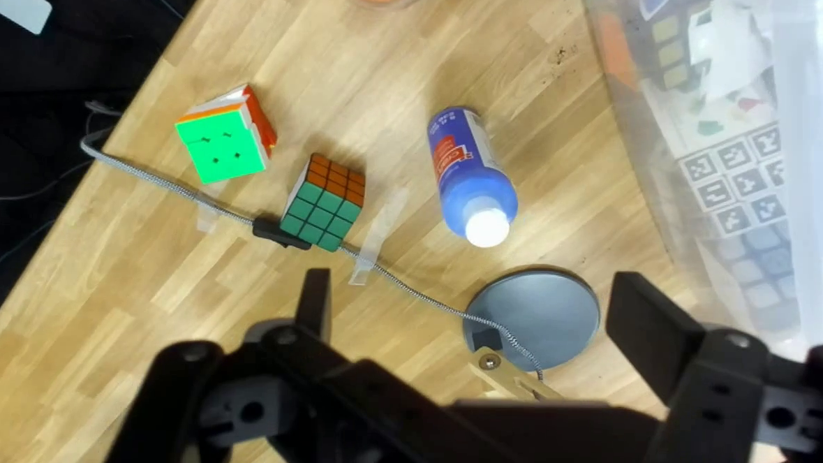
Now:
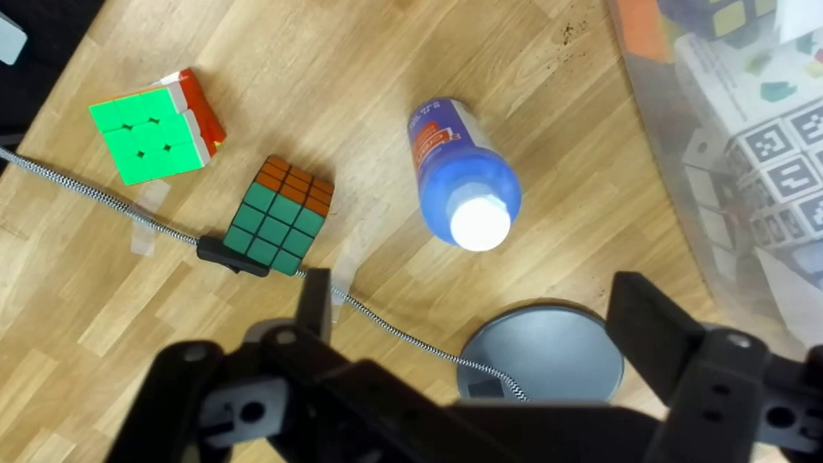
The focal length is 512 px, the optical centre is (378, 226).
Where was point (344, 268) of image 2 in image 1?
[372, 242]
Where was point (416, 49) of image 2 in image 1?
[435, 69]
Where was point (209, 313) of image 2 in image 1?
[260, 278]
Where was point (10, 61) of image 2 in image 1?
[36, 31]
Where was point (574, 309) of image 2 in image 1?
[560, 273]
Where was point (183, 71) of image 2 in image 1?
[244, 89]
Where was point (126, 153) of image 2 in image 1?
[204, 160]
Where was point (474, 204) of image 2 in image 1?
[483, 216]
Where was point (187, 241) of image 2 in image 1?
[243, 221]
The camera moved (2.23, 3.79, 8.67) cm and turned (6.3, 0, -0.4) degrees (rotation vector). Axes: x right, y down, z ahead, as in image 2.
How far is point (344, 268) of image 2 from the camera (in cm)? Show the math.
In image 1: (372, 242)
Lens distortion: small
Corrected for the turn = (372, 242) rotated by (-6.3, 0, 0.4) degrees = (372, 299)
Disparity in y = 299 - 268 = 31 px
Pixels from centre = 299 - 226 = 73 px
Depth = (focal length · move down - pixels from centre · move ahead) / disparity = (512 · 3.79 - 73 · 8.67) / 31 = (1940.48 - 632.91) / 31 = 1307.57 / 31 = 42.2 cm
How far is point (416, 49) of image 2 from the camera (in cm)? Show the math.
In image 1: (435, 69)
Lens distortion: small
Corrected for the turn = (435, 69) rotated by (-6.3, 0, 0.4) degrees = (434, 129)
Disparity in y = 129 - 49 = 80 px
Pixels from centre = 129 - 226 = -97 px
Depth = (focal length · move down - pixels from centre · move ahead) / disparity = (512 · 3.79 - (-97) · 8.67) / 80 = (1940.48 - (-840.99)) / 80 = 2781.47 / 80 = 34.8 cm
